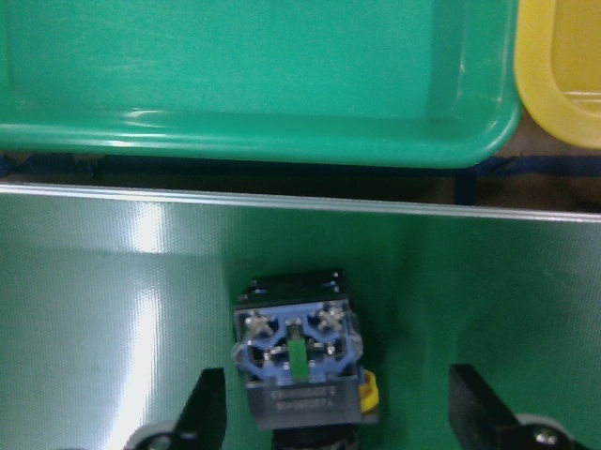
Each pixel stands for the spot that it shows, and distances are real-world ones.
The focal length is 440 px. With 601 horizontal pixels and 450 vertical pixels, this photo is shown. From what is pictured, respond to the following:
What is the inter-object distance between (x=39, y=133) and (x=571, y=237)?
207 millimetres

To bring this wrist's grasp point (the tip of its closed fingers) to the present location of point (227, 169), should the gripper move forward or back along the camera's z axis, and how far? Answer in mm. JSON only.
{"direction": "forward", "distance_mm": 49}

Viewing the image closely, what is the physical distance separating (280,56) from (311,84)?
0.02 metres

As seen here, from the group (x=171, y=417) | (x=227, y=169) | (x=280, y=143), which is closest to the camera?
(x=171, y=417)

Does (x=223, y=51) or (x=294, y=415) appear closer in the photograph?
(x=294, y=415)

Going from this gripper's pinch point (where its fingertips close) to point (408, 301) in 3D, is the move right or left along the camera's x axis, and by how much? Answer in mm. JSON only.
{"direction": "right", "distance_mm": 23}

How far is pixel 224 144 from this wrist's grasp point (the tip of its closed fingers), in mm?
104

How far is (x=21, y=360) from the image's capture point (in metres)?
0.15

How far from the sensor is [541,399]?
150mm

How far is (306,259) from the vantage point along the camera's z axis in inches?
5.68

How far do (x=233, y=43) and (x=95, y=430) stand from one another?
169mm

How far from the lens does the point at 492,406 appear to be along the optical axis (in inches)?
4.70

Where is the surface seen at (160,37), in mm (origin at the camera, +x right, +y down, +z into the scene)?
(-65, -86, 199)

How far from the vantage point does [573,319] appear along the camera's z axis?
0.476ft

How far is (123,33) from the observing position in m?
0.20

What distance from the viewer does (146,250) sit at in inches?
5.72

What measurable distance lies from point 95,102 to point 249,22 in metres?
0.08

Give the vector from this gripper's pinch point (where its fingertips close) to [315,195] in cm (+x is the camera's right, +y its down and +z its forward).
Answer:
(-0.6, -7.2, 5.1)

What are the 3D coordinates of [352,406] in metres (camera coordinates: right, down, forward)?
(0.015, 0.056, 0.135)

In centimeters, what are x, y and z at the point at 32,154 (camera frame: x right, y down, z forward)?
(-13.0, -3.4, 21.0)

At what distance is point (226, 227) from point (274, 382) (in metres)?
0.05

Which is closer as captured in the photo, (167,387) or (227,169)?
(167,387)

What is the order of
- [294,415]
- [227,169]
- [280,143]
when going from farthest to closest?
[227,169] > [280,143] > [294,415]

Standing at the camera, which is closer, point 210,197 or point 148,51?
point 210,197

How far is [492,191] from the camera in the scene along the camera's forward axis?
0.684ft

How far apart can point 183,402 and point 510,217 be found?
0.419 ft

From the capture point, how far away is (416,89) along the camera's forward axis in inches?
7.89
